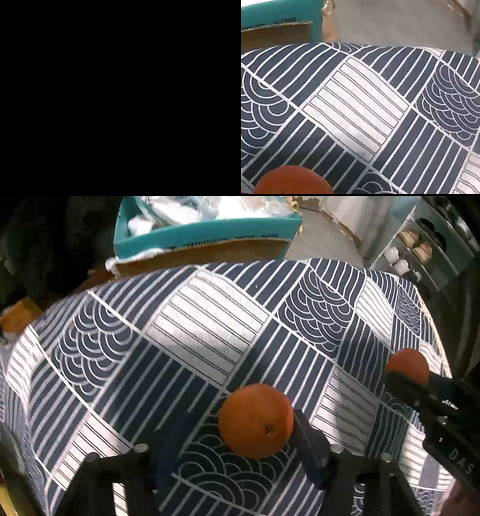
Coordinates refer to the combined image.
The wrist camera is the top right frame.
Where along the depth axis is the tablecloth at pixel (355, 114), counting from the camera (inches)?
7.5 inches.
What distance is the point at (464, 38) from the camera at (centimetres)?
112.2 centimetres.
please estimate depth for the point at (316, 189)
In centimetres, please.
9.3 centimetres.
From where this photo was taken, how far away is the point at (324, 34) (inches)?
17.4 inches.
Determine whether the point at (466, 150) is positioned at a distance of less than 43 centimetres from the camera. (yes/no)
Yes.
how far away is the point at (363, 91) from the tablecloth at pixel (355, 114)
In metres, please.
0.023 metres.
